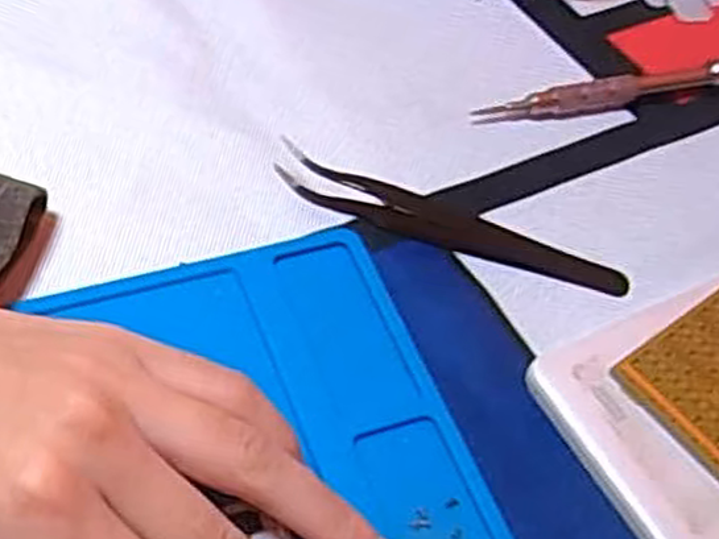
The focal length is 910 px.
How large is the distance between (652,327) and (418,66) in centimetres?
13.0

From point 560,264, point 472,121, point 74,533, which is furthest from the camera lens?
point 472,121

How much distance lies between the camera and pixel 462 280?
0.294 m

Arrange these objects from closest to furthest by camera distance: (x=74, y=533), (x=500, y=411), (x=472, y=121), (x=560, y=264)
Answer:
(x=74, y=533) → (x=500, y=411) → (x=560, y=264) → (x=472, y=121)

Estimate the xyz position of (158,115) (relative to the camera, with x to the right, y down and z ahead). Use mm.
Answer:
(-69, -53, 311)

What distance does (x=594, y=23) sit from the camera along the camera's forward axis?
0.387 metres

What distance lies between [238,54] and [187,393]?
16.7 cm

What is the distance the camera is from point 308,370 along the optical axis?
0.262 metres

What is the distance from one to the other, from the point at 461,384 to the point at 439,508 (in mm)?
41

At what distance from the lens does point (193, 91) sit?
32.1 centimetres

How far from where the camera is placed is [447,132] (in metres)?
0.332

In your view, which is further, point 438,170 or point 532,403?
point 438,170

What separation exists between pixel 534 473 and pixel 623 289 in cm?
7.5

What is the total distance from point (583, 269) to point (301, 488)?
13.8 cm

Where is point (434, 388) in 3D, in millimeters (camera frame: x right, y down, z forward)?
(21, 34, 266)

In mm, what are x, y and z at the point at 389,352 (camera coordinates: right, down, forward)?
(9, 24, 269)

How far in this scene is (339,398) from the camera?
0.258m

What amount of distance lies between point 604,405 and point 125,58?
20.0cm

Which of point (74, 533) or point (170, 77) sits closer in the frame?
point (74, 533)

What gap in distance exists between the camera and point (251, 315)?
26.9 cm

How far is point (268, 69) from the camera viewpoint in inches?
13.19

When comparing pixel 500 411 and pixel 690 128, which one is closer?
pixel 500 411

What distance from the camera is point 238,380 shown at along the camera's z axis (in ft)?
0.711
